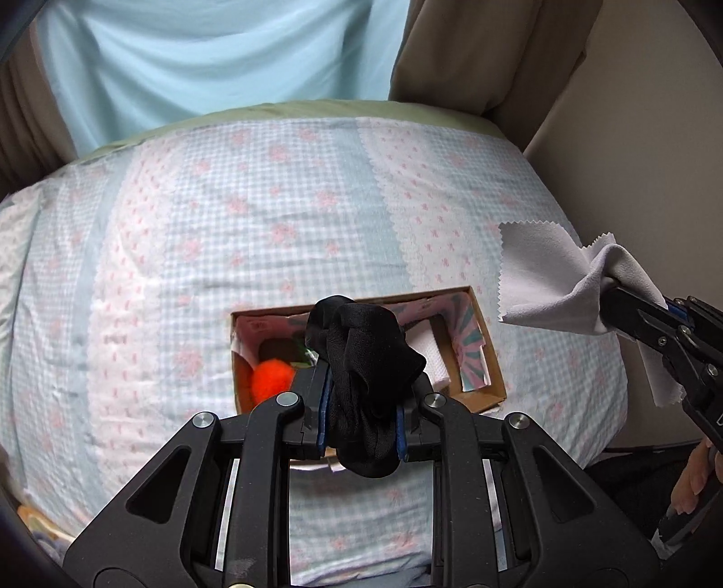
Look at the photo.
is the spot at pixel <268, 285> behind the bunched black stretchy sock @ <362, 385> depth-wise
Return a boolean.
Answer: true
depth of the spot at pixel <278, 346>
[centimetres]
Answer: 37.3
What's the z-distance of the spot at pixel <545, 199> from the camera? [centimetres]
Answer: 63.6
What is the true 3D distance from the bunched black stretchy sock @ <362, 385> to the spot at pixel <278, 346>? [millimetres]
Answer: 322
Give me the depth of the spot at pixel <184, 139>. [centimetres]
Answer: 51.9
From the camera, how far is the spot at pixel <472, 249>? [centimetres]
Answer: 51.7
